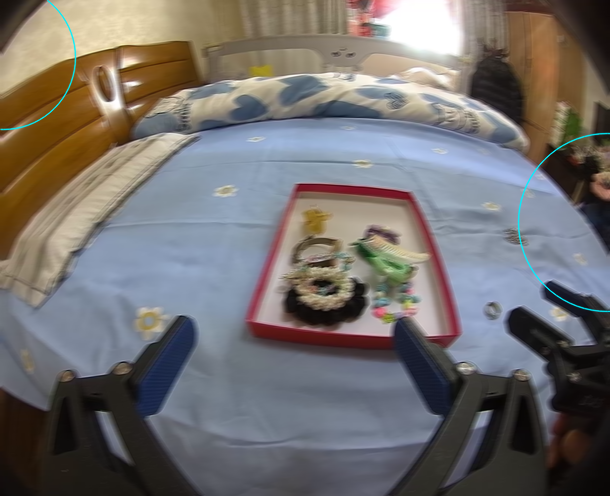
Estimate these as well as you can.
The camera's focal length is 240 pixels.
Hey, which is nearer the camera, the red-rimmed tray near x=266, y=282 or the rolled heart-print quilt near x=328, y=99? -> The red-rimmed tray.
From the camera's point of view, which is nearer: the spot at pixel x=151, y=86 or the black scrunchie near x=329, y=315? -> The black scrunchie near x=329, y=315.
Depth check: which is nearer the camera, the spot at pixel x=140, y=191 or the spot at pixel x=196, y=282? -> The spot at pixel x=196, y=282.
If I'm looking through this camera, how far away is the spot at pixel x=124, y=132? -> 0.775 meters.
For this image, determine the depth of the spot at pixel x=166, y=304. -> 0.255 meters.
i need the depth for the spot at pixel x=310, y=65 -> 1.231 meters.
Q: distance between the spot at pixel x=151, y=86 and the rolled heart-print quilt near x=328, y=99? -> 0.959 meters.
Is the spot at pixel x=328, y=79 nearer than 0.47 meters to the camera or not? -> No.
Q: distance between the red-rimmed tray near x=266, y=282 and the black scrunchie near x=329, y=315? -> 0.084 meters.
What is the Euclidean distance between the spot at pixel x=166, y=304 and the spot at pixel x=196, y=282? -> 0.049 meters.
